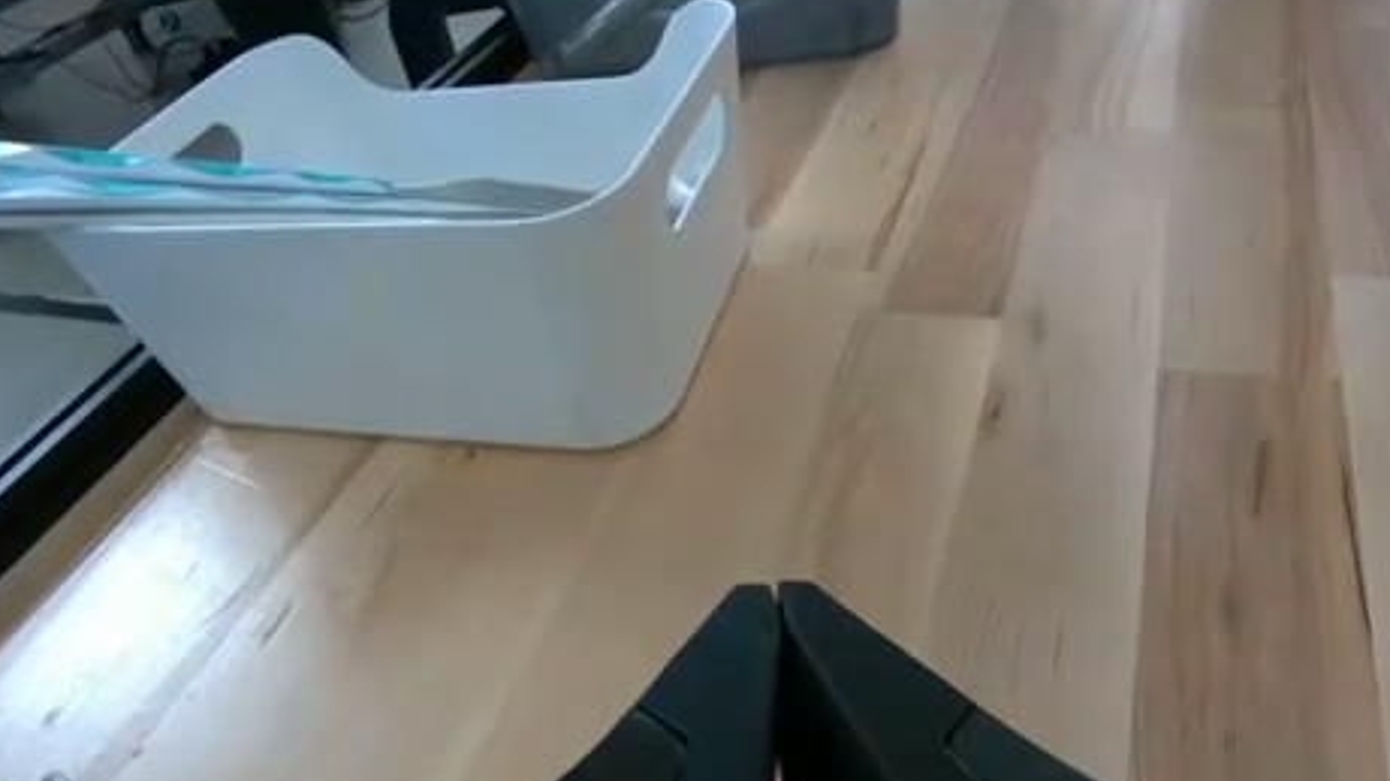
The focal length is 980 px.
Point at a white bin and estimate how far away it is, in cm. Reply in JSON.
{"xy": [511, 333], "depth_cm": 25.6}
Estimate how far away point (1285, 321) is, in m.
0.271
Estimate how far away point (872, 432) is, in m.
0.270
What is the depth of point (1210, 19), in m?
0.412
